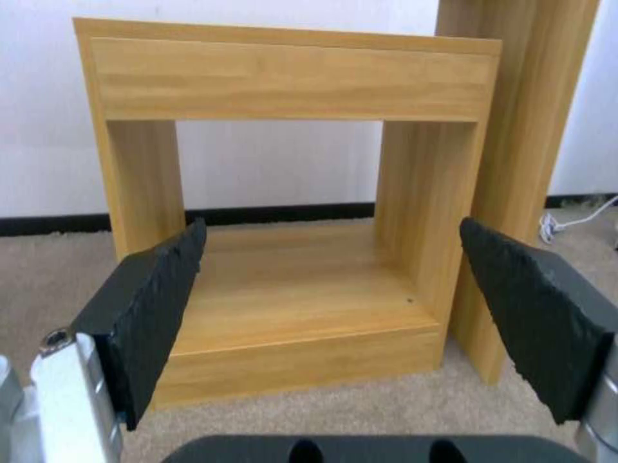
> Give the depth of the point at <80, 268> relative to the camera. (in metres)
Somewhere near 0.897 metres.
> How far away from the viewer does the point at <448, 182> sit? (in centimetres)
58.2 centimetres from the camera.
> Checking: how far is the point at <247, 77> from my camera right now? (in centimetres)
It's about 42.0 centimetres away.
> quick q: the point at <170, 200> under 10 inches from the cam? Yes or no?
no
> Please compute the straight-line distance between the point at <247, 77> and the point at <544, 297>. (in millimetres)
The distance is about 404 millimetres.
